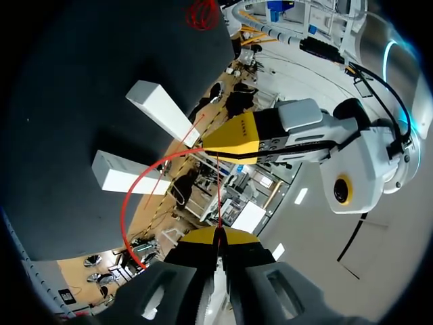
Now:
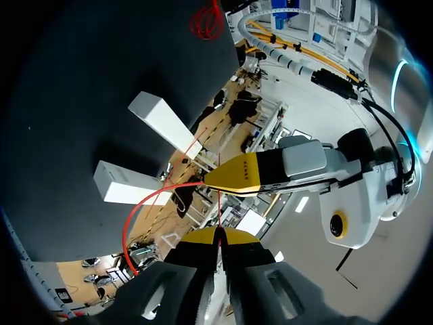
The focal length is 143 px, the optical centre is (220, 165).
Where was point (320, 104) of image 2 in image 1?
[317, 95]
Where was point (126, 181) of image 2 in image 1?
[124, 169]
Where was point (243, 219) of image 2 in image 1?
[242, 210]
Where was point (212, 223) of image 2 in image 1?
[211, 215]
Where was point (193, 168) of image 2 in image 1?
[191, 162]
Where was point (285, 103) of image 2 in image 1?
[281, 95]
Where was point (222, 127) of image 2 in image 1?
[219, 120]
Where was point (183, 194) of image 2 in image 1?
[182, 188]
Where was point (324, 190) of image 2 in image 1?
[324, 159]
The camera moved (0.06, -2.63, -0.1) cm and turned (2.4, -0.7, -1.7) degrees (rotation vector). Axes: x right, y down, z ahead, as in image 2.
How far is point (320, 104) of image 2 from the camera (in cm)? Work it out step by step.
Match in image 1: (317, 95)
Lens distortion: too large to triangulate
Estimated depth ≈ 207.2 cm
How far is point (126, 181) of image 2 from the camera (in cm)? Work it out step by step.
Match in image 1: (124, 169)
Lens distortion: too large to triangulate
Estimated depth ≈ 32.5 cm
